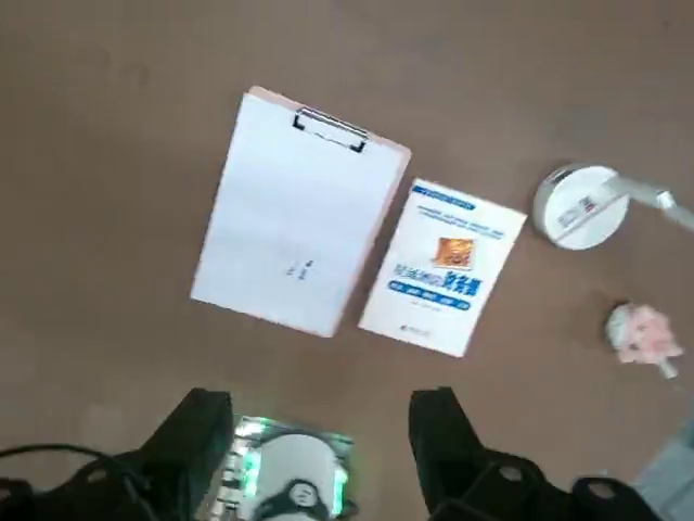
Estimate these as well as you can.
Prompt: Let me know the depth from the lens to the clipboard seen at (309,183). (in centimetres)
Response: I'd say 56.3 cm.

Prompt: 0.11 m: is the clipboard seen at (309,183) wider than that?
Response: Yes.

